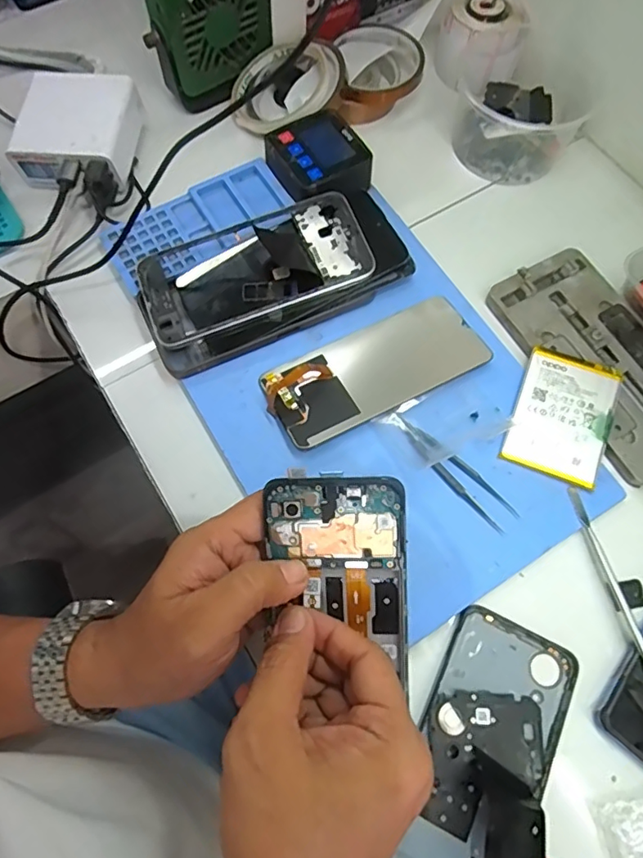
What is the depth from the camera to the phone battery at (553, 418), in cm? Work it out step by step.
Edges: (581, 360), (546, 474)
Physical span across the view ≈ 8.3 cm
Span in the image = √((581 − 546)² + (474 − 360)²) = 119 px
Focal length ≈ 520 px
Distance = focal length × physical span / span in the image = 520 × 8.3 / 119 = 36.3 cm
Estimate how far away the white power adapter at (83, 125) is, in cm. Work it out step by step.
Edges: (12, 133), (141, 133)
Physical span across the view ≈ 10.6 cm
Span in the image = 141 − 12 = 129 px
Distance = focal length × physical span / span in the image = 520 × 10.6 / 129 = 42.7 cm
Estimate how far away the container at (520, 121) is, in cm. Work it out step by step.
Edges: (456, 119), (588, 119)
Physical span across the view ≈ 11.6 cm
Span in the image = 588 − 456 = 132 px
Distance = focal length × physical span / span in the image = 520 × 11.6 / 132 = 45.7 cm
